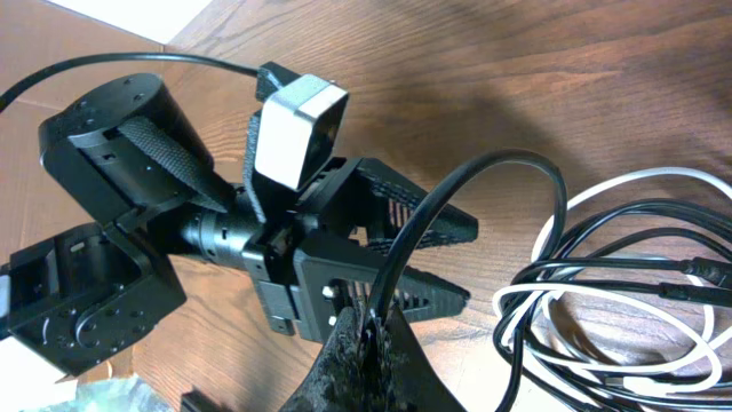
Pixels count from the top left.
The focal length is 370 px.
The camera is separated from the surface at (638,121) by 22.7 cm.
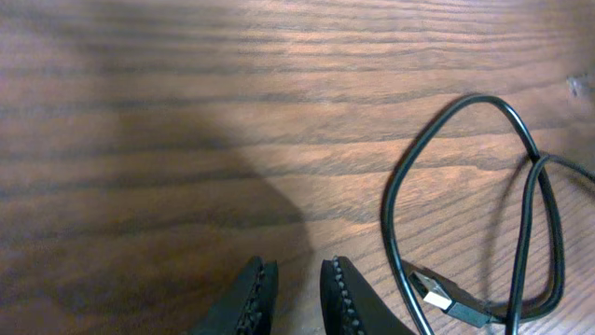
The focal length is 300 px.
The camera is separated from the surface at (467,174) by 15.3 cm.
